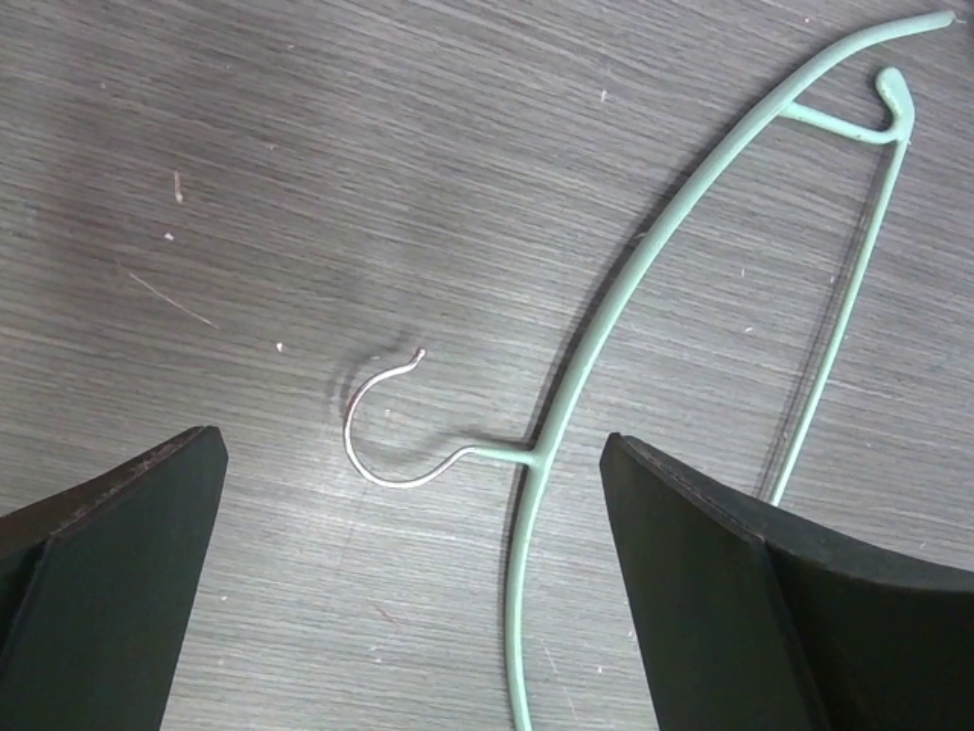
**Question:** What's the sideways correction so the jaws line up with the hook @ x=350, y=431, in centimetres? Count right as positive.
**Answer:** -2.5

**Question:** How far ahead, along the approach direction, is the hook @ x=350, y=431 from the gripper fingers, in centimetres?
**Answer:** 6.7

